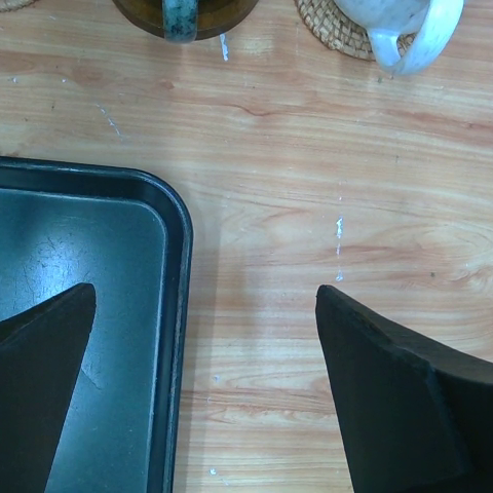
Input: Name the horizontal direction in the image that the white mug seen at (386, 20) should be moved to align with the gripper.
Output: Left
Input: Assuming the gripper stays put, which way should the bare woven coaster seen at (325, 20) be moved to align with it? Answer left or right.
Output: Left
